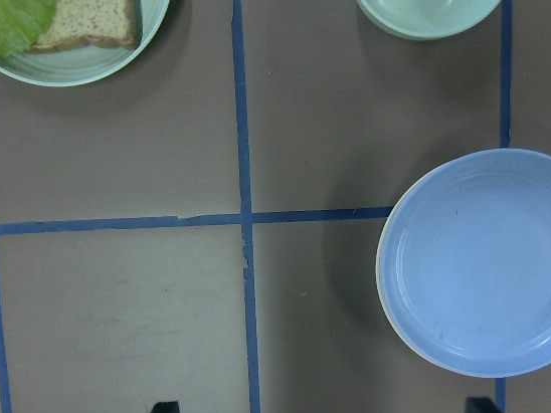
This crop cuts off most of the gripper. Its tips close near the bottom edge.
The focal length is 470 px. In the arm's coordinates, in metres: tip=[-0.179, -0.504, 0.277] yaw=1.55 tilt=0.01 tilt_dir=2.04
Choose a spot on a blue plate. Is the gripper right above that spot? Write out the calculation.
Blue plate: pixel (487, 261)
Where the gripper would land: (293, 272)
Offset right in the picture ≈ 0.183 m
Offset up in the picture ≈ 0.011 m
Picture right, in the arm's axes = (cos(yaw), sin(yaw)) = (cos(1.55), sin(1.55)) = (0.021, 1.000)
Picture up, in the arm's axes = (-sin(yaw), cos(yaw)) = (-1.000, 0.021)
Move = offset right × picture right + offset up × picture up = 0.183 × (0.021, 1.000) + 0.011 × (-1.000, 0.021) = (-0.007, 0.183) m
Target = tip + move = (-0.179, -0.504) + (-0.007, 0.183) = (-0.186, -0.321) m
Distance to move = √((-0.007)² + 0.183²) = 0.183 m
Lined up (within 0.02 m)? 0.183 ≥ 0.02, so no
